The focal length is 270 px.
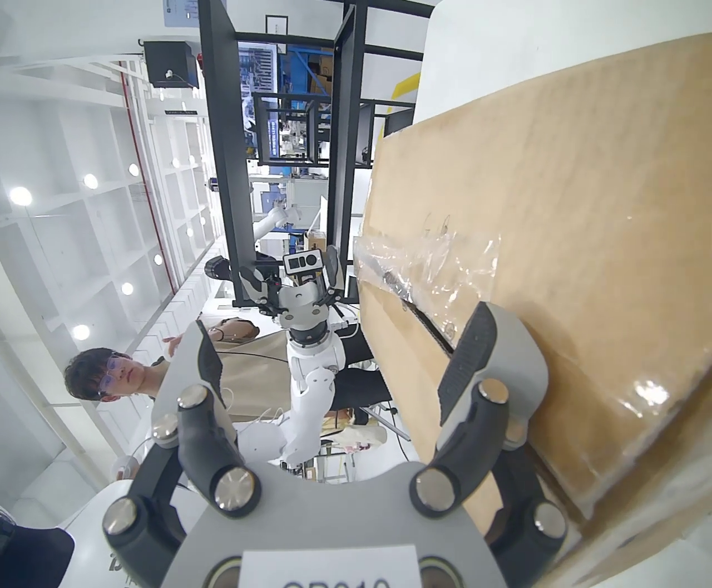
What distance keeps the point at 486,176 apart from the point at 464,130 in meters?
0.034

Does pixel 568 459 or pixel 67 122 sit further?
pixel 67 122

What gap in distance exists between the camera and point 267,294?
1.161ft

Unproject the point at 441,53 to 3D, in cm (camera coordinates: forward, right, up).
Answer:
(43.0, 16.2, 41.3)

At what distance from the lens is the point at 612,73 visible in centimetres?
6.7

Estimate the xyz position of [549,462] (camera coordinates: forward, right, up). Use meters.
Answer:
(0.087, 0.069, -0.057)

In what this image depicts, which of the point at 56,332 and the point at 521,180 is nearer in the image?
the point at 521,180

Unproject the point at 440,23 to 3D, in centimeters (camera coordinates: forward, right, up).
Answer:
(42.6, 16.1, 47.2)

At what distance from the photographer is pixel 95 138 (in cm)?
365.5

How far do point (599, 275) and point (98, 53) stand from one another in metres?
4.734

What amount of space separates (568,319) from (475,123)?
96 millimetres

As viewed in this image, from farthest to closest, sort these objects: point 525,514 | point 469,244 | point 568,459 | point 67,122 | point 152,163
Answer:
point 152,163 → point 67,122 → point 469,244 → point 568,459 → point 525,514

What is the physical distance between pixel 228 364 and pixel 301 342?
0.805 m

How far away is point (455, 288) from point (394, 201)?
0.377 feet

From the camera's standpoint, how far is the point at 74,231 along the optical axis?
3.528 m

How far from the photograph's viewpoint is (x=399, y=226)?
0.677 ft

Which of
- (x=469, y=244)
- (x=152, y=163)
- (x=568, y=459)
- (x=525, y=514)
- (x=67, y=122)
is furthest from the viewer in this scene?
(x=152, y=163)

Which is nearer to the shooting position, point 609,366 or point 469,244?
point 609,366

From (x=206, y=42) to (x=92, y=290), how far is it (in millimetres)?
4636

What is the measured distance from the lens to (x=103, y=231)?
3909 millimetres

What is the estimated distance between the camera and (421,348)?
0.174m

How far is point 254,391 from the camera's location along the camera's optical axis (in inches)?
41.38

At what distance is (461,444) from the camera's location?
0.066 m
